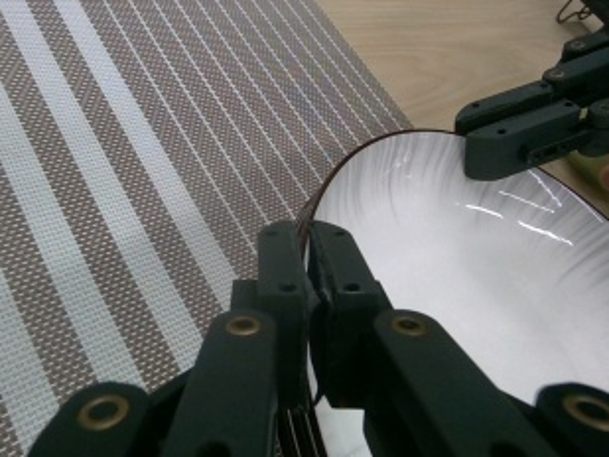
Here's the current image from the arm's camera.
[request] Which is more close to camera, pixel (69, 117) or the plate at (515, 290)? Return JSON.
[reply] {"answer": "pixel (69, 117)"}
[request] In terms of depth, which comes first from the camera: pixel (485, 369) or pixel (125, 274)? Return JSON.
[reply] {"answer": "pixel (125, 274)"}
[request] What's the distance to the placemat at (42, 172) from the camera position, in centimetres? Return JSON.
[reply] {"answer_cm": 13.9}
